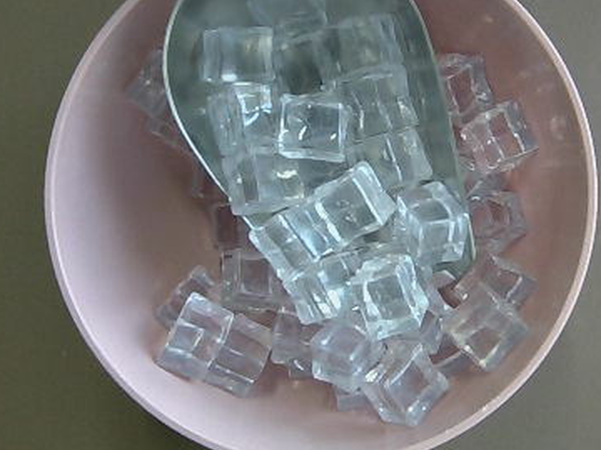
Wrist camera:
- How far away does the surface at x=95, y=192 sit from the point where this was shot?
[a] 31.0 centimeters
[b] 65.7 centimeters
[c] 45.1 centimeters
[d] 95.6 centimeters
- [a] 31.0 centimeters
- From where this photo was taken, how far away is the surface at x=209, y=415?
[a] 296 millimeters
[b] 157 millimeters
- [a] 296 millimeters
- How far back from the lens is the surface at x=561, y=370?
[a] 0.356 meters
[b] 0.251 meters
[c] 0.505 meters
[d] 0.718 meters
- [a] 0.356 meters
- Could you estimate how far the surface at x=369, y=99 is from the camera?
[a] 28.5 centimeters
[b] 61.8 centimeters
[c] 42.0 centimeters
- [a] 28.5 centimeters
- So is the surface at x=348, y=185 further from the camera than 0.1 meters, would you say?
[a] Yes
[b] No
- [a] Yes
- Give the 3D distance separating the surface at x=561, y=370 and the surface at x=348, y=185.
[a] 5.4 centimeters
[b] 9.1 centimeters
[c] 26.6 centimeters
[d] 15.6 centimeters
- [d] 15.6 centimeters
